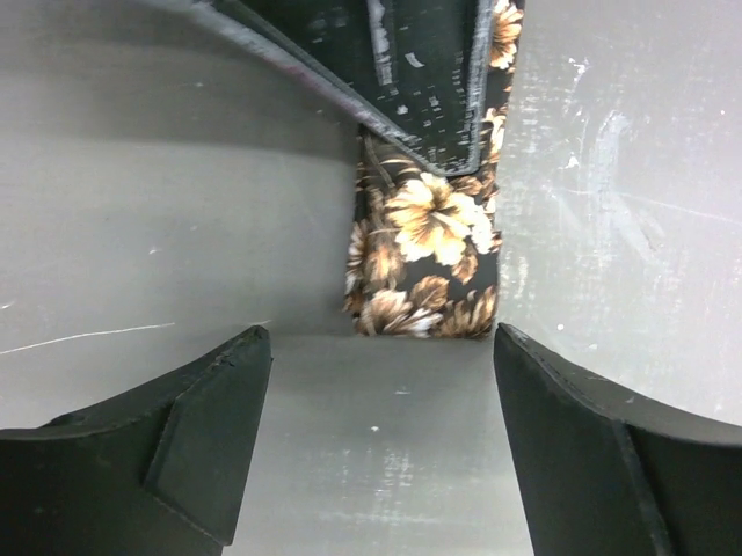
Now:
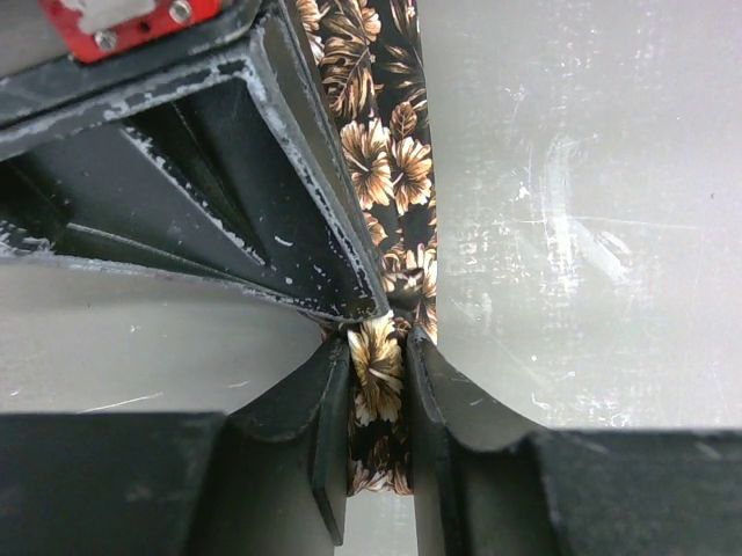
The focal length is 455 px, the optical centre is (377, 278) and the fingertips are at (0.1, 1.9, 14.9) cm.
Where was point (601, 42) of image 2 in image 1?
[664, 28]
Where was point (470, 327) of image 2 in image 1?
[504, 289]
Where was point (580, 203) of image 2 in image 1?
[624, 180]
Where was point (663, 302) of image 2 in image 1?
[686, 287]
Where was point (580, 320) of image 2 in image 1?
[608, 294]
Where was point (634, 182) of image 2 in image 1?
[676, 167]
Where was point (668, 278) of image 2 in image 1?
[693, 264]
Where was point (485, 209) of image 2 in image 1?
[535, 173]
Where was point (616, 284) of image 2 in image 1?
[646, 263]
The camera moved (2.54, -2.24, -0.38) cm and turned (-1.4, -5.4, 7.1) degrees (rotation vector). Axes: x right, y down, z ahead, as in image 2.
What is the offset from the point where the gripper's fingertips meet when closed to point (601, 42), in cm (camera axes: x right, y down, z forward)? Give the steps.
Match in image 1: (664, 28)
Lens distortion: small
Without the rotation = (664, 28) rotated by (1.4, 5.4, -7.1) degrees = (695, -43)
Parallax in x = 695 - 601 = 94 px
Pixels from centre = 695 - 377 = 318 px
Depth = (focal length * move right - pixels from centre * move ahead) / parallax = (455 * 2.54 - 318 * (-0.38)) / 94 = (1155.7 - (-120.84)) / 94 = 1276.54 / 94 = 13.6 cm
Right of the camera ~ 6.8 cm
Down from the camera ~ -7.2 cm
From the fingertips = (right, down, depth) - fingertips = (6.8, -7.2, 13.6) - (0.1, 1.9, 14.9) = (6.7, -9.1, -1.3) cm
Between the fingers? no
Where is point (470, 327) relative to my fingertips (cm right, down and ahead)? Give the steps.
Match in image 1: (504, 289)
Lens distortion: small
Without the rotation = (504, 289) rotated by (1.4, 5.4, -7.1) degrees = (551, 259)
Parallax in x = 551 - 470 = 81 px
Pixels from centre = 551 - 377 = 174 px
Depth = (focal length * move right - pixels from centre * move ahead) / parallax = (455 * 2.54 - 174 * (-0.38)) / 81 = (1155.7 - (-66.12)) / 81 = 1221.82 / 81 = 15.1 cm
Right of the camera = (x - centre x) * depth / focal length = (470 - 377) * 15.1 / 455 = 3.1 cm
Down from the camera = (y - centre y) * depth / focal length = (327 - 278) * 15.1 / 455 = 1.6 cm
From the fingertips = (right, down, depth) - fingertips = (3.1, 1.6, 15.1) - (0.1, 1.9, 14.9) = (3.0, -0.3, 0.2) cm
Between the fingers? maybe
